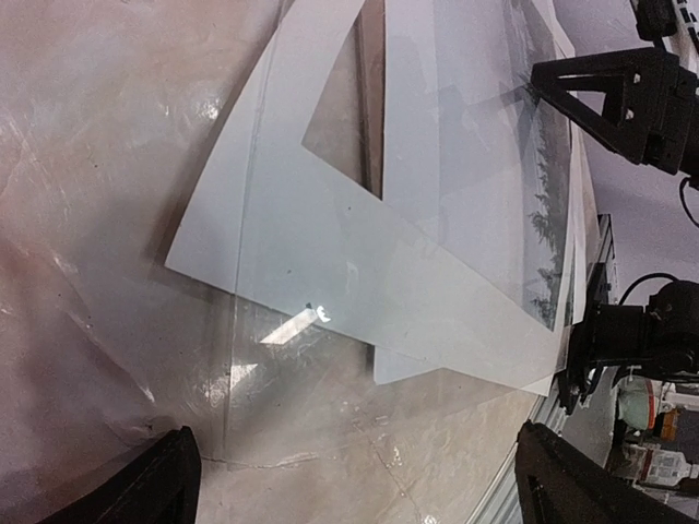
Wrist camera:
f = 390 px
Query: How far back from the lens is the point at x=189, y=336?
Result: roughly 9.9 cm
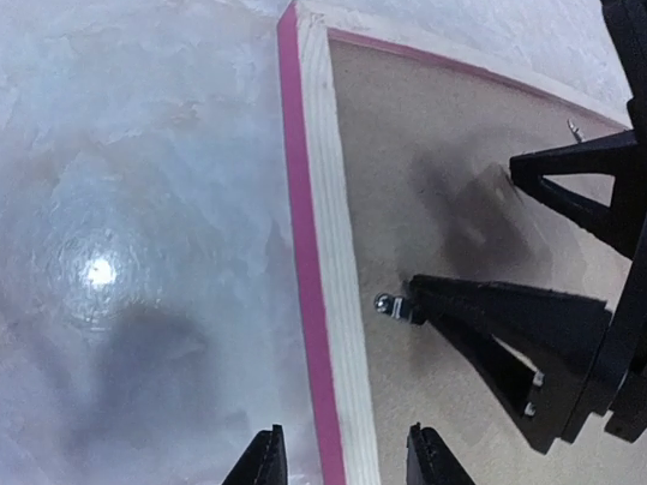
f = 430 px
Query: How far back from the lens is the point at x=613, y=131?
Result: roughly 29.6 cm
